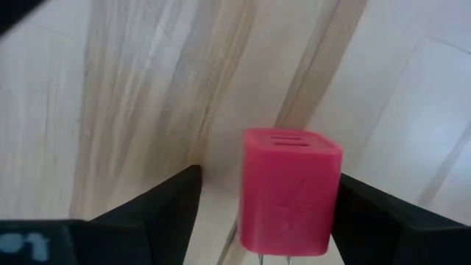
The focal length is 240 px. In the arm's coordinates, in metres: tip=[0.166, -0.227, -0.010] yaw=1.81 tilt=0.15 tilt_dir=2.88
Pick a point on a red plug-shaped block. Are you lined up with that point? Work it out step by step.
Red plug-shaped block: at (290, 193)
Spot straight below the gripper: (259, 176)
Error right in the picture ~ 0.006 m
Error up in the picture ~ 0.006 m (as if seen from straight overhead; perspective puts the point's pixel below the landing spot)
Picture right, in the arm's axes = (cos(yaw), sin(yaw)) = (cos(1.81), sin(1.81)) = (-0.237, 0.972)
Picture up, in the arm's axes = (-sin(yaw), cos(yaw)) = (-0.972, -0.237)
Move = error right * picture right + error up * picture up = 0.006 * (-0.237, 0.972) + 0.006 * (-0.972, -0.237) = (-0.007, 0.004) m
Goal = tip + move = (0.166, -0.227) + (-0.007, 0.004) = (0.159, -0.223) m
Distance to move = sqrt((-0.007)**2 + 0.004**2) = 0.008 m
Lined up (within 0.02 m)? 0.008 < 0.02, so yes
